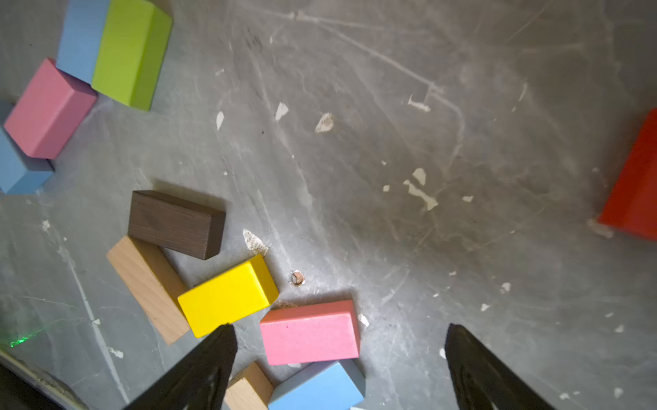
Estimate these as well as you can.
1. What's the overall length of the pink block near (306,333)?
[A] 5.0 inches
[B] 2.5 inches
B
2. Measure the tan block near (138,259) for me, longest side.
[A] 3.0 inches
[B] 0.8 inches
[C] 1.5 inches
A
